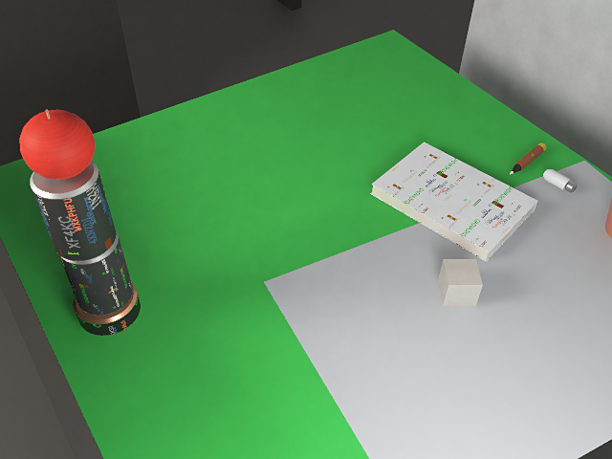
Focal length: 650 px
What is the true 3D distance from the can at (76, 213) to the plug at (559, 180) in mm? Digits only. 773
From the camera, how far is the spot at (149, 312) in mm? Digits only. 902
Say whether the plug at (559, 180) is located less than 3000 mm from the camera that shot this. yes
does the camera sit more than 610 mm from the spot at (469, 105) yes
